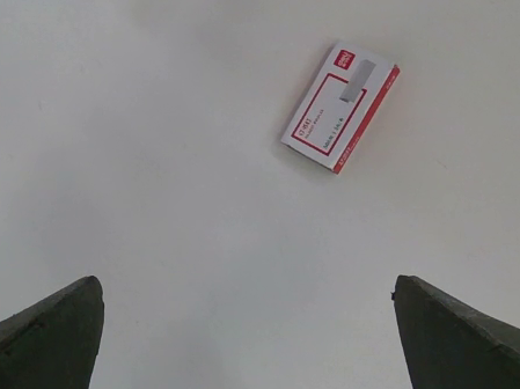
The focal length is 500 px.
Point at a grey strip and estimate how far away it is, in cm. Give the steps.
Position in the image: (365, 67)
Edges: (346, 101), (370, 61)
Span in the image = sqrt((370 - 346)**2 + (101 - 61)**2) = 47 px
Actual span ~ 2.6 cm
Depth = focal length * actual span / span in the image = 500 * 2.6 / 47 = 27.7 cm
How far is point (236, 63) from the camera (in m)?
0.325
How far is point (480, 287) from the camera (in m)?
0.258
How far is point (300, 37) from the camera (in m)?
0.310
